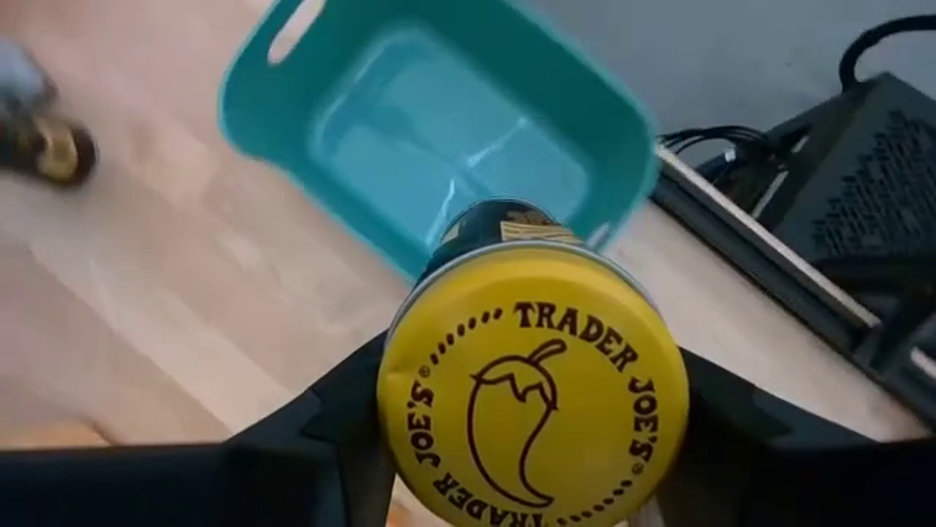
On the wrist cam picture, the teal bin at (440, 123) is away from where the fingers aim, vertically, by 3 cm up.
In the pointing direction, the distance still to close between the jaws and the teal bin at (440, 123) is 22 cm.
The off-center distance of the teal bin at (440, 123) from the gripper centerline is 3 cm to the left.
